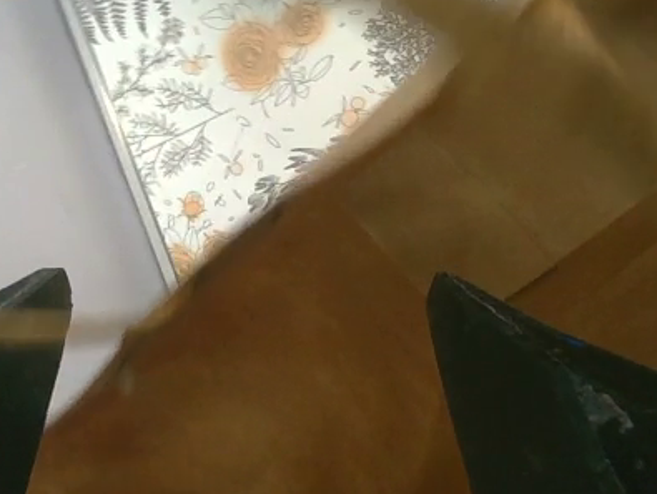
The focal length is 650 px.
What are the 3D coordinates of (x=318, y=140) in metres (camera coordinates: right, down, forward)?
(-0.007, -0.069, 0.423)

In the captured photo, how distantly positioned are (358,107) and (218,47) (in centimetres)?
10.4

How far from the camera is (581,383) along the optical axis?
88mm

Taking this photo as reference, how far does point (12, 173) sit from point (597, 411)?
1.403 feet

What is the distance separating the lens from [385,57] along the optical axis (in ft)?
1.290

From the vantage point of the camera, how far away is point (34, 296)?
4.75 inches

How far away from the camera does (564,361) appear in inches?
3.79

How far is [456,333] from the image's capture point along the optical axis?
13.4 centimetres

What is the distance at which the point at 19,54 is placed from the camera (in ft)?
1.484

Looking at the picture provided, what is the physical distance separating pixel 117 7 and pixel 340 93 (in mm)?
176

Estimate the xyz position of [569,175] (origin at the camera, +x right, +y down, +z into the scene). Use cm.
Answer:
(13.1, -4.0, 37.1)

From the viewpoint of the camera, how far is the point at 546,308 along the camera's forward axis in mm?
374

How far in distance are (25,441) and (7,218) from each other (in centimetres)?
33.9

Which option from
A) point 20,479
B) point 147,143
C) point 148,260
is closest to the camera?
point 20,479

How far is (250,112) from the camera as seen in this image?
43.2cm

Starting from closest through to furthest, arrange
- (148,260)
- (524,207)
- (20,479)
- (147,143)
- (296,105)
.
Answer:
1. (20,479)
2. (524,207)
3. (296,105)
4. (147,143)
5. (148,260)

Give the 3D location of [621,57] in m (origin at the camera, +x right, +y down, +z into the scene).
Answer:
(0.152, -0.099, 0.352)

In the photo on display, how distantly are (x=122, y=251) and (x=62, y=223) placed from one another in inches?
2.44

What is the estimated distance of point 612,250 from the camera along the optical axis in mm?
370

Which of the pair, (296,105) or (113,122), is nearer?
(296,105)

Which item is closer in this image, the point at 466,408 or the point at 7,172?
the point at 466,408

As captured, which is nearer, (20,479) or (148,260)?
(20,479)

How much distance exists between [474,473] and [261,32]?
347 millimetres
